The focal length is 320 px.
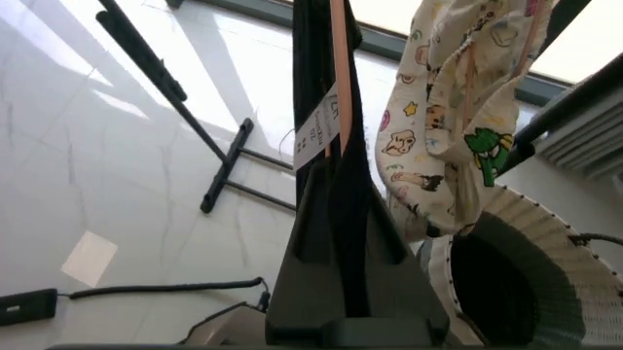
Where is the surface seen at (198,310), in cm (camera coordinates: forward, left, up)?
(115.7, 40.3, -50.2)

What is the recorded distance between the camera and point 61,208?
1316 millimetres

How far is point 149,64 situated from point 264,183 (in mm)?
653

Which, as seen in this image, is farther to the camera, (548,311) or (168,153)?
(168,153)

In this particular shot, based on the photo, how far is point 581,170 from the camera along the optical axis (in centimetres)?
127.3

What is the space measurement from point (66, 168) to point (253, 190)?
84.4 centimetres

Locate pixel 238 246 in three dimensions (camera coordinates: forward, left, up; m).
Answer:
(1.208, 0.262, -0.275)

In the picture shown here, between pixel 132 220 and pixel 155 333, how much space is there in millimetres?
449

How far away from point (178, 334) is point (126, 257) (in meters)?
0.372

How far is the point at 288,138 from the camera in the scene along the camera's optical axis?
132.0 cm

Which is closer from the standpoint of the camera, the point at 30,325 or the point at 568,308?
the point at 568,308

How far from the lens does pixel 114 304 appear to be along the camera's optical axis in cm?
119.9

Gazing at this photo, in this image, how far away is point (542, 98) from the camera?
1.342 m

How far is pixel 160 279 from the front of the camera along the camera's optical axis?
1203 millimetres

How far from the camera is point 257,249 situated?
119.7cm

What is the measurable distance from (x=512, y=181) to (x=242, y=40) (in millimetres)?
1352

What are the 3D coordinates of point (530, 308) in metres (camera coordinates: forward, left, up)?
(0.967, -0.693, -0.418)

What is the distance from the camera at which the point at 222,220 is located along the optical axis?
124.8 centimetres

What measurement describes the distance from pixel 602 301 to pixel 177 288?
1281 millimetres

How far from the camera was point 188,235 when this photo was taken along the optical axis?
1.244 m
